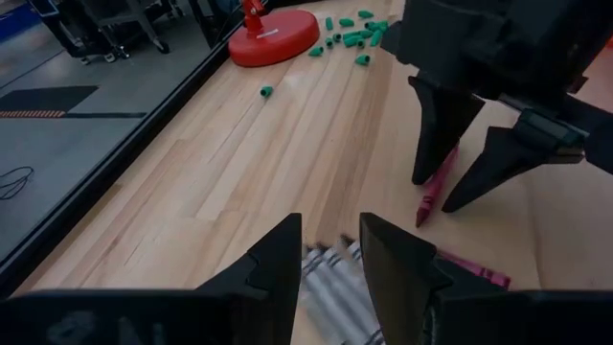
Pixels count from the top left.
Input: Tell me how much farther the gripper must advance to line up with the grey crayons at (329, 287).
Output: ~0.07 m.
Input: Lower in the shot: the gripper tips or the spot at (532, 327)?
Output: The spot at (532, 327).
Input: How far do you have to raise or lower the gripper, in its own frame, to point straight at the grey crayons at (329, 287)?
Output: Down 0.08 m.
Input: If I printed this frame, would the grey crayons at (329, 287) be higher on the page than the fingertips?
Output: No.
